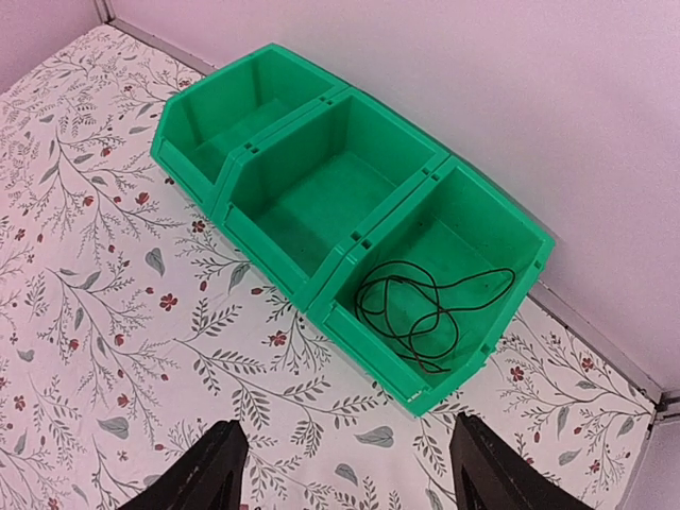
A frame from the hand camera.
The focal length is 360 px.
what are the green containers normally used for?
storing and sorting small items
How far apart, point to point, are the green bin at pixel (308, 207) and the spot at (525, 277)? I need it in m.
about 0.210 meters
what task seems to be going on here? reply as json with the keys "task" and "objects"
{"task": "possibly putting a cord into a bin or taking it out", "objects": ["thin dark cord", "green bins"]}
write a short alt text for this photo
three green bins sit in a row on a floral-patterned surface by a wall, with a thin dark cord in one of them.
